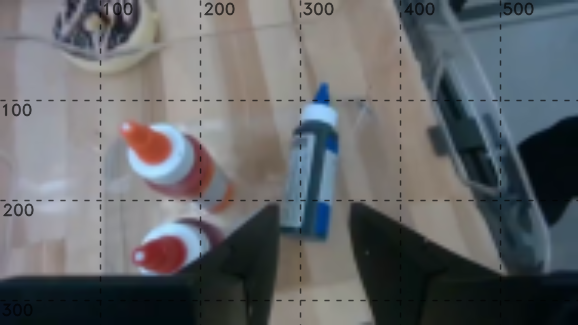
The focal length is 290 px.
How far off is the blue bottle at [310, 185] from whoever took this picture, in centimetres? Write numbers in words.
Nineteen centimetres

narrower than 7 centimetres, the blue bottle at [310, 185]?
Yes

